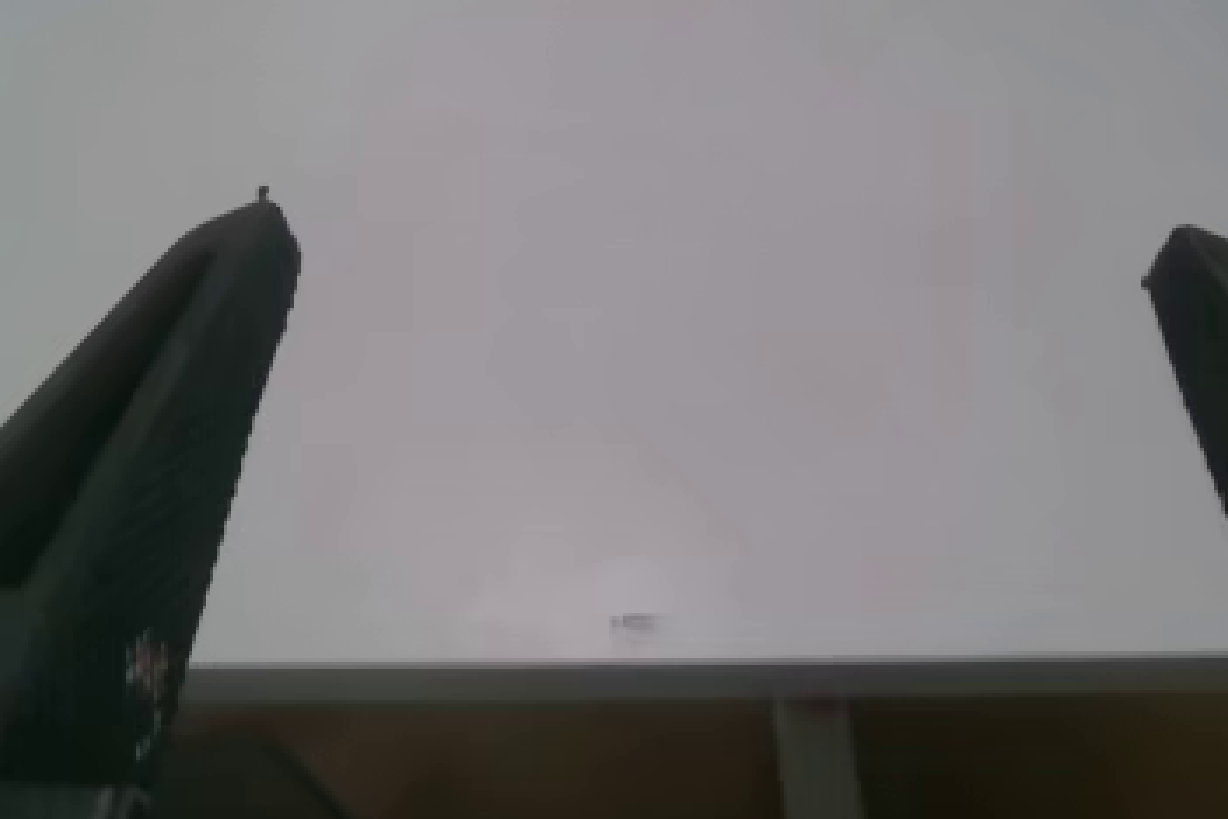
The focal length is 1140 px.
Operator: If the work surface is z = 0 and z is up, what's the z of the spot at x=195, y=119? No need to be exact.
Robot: 0 mm
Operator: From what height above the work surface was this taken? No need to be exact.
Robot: 225 mm
